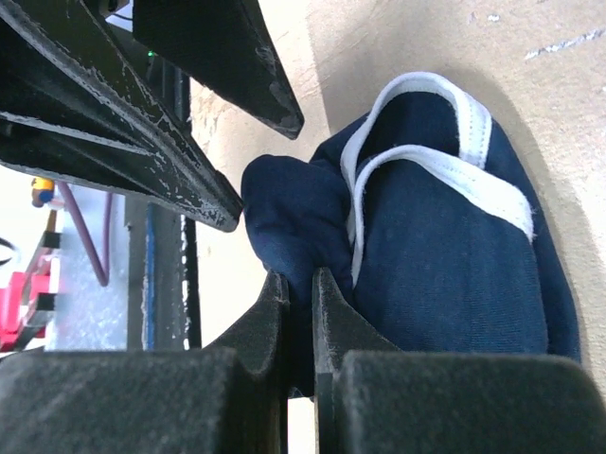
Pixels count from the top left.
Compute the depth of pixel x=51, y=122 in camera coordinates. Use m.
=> 0.113
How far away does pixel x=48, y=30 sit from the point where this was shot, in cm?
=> 8.7
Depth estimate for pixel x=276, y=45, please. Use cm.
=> 22.7
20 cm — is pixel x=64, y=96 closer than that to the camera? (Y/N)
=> Y
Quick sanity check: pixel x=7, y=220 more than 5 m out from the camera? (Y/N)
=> N
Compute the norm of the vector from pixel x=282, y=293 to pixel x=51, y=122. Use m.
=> 0.079
